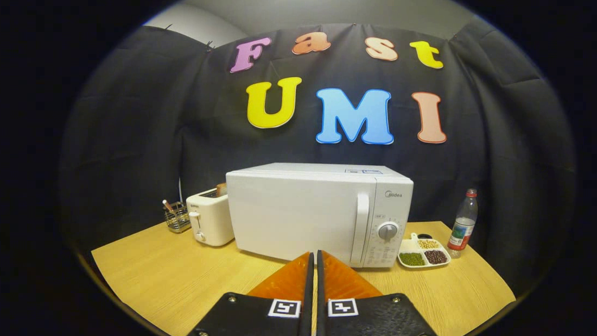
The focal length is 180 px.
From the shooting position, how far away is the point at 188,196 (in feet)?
3.220

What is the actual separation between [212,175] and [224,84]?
2.098ft

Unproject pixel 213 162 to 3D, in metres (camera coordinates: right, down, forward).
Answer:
(-0.485, -0.045, 0.929)

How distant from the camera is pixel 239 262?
0.366 meters

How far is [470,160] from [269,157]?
0.978m

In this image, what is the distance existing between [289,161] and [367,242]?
1.890 feet

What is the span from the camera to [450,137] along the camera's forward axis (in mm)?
592

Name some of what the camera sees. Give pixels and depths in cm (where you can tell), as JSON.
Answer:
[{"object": "small wire rack", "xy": [177, 217]}, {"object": "white microwave", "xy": [314, 213], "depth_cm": 32.4}, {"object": "plastic bottle", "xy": [463, 222], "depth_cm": 26.2}, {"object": "wooden table", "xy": [184, 284]}, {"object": "white toaster", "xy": [209, 217], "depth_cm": 42.7}, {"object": "vertical handle", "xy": [362, 226], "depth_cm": 27.7}]

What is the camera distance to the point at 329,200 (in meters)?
0.312

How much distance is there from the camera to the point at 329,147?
760 mm

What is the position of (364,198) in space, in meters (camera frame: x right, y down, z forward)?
(0.113, 0.059, 0.287)

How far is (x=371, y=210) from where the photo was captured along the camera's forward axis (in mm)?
292

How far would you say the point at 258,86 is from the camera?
2.826 ft

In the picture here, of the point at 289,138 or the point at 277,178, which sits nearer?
the point at 277,178

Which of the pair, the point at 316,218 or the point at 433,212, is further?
the point at 433,212

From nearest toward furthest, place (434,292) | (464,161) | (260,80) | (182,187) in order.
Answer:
1. (434,292)
2. (464,161)
3. (260,80)
4. (182,187)

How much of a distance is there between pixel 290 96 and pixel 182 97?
0.754 meters

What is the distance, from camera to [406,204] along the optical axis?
0.273 m
